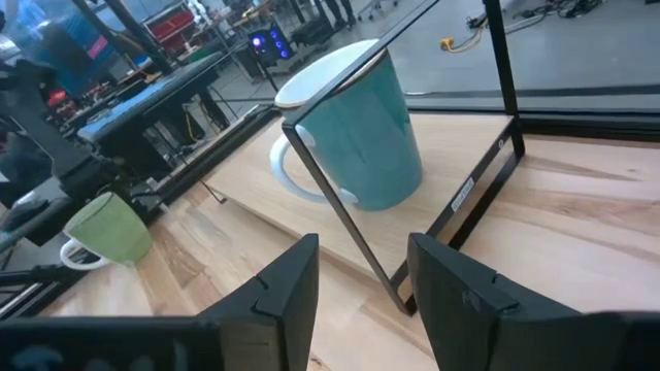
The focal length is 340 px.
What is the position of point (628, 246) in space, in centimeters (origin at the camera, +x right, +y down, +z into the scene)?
(20.1, 4.0, 22.3)

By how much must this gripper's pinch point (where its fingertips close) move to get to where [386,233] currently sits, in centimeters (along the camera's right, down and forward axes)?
(3.5, 1.9, 16.4)

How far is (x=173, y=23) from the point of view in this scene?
4.560 meters

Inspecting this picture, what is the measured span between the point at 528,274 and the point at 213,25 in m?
5.135

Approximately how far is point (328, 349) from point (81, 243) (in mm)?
444

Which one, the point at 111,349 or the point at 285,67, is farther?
the point at 285,67

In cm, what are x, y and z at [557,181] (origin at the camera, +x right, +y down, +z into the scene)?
(19.6, -0.5, 28.8)

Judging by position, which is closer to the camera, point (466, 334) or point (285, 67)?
point (466, 334)

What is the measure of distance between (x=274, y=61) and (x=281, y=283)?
4.905 m

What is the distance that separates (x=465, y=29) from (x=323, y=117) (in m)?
3.247

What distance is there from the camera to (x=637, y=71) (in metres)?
1.585

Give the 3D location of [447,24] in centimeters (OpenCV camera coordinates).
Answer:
(113.1, -158.5, 323.9)

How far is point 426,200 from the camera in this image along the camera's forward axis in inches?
10.99

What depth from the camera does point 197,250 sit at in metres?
0.484

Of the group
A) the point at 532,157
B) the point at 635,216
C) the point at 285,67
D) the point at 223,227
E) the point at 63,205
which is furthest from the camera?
the point at 285,67

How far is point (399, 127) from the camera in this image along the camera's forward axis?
0.873 ft

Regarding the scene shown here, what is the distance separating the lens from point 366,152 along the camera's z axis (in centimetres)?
26.2

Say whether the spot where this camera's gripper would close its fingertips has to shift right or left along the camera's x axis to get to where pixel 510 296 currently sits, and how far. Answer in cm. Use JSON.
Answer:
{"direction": "right", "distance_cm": 2.4}

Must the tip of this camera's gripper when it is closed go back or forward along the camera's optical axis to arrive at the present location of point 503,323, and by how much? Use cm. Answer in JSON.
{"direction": "back", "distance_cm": 5.3}

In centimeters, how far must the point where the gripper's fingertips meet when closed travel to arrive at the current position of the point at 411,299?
17.8

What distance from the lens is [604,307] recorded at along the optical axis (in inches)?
8.03

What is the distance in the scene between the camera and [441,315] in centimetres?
8.0

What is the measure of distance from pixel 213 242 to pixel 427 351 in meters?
0.343

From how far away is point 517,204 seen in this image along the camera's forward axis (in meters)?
0.290

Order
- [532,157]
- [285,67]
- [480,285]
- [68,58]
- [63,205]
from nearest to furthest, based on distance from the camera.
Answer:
[480,285] < [532,157] < [63,205] < [68,58] < [285,67]

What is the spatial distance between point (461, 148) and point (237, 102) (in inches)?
191.94

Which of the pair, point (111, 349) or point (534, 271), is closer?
point (111, 349)
